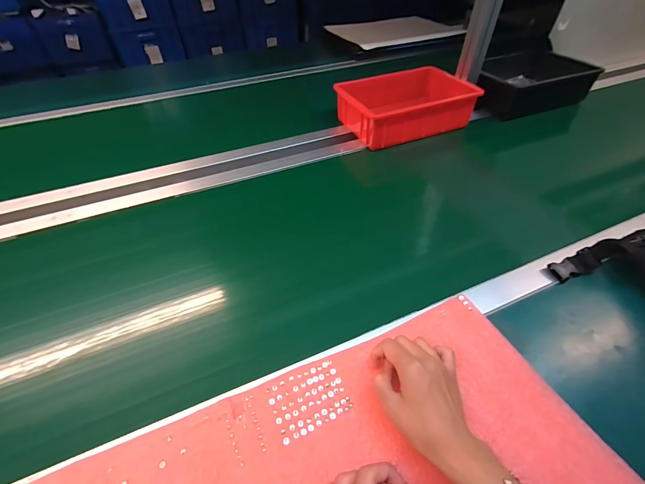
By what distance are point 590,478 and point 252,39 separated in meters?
2.611

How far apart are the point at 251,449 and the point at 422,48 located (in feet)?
3.983

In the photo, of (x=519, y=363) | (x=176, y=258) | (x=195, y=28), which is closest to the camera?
(x=519, y=363)

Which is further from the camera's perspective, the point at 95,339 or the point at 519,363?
the point at 95,339

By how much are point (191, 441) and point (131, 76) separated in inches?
96.08

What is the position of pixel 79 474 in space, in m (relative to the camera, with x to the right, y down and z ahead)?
(-0.225, 0.216, 0.286)

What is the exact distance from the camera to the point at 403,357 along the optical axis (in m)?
0.300

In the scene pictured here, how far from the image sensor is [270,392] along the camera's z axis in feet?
1.100

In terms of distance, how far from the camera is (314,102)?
1.094 m

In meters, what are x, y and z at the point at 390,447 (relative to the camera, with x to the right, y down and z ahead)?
(0.066, 0.199, 0.299)

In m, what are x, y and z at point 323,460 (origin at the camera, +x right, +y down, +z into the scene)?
(0.001, 0.208, 0.294)

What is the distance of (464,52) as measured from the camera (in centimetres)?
73.5

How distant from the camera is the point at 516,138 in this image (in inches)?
37.48

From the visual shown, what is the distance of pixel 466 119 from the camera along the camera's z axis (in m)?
0.749

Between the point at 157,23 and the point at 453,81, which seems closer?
the point at 453,81

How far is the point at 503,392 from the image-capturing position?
0.330 metres

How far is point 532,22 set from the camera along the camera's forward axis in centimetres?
143.7

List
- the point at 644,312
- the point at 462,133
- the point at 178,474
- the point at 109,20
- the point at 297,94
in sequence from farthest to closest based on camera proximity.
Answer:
the point at 109,20, the point at 297,94, the point at 462,133, the point at 644,312, the point at 178,474

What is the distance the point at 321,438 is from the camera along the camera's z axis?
30.5 centimetres

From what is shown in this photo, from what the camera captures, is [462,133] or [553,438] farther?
[462,133]

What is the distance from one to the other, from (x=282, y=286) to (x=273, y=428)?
34.5 cm

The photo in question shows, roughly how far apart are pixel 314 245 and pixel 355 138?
0.286m

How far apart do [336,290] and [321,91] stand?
29.81 inches
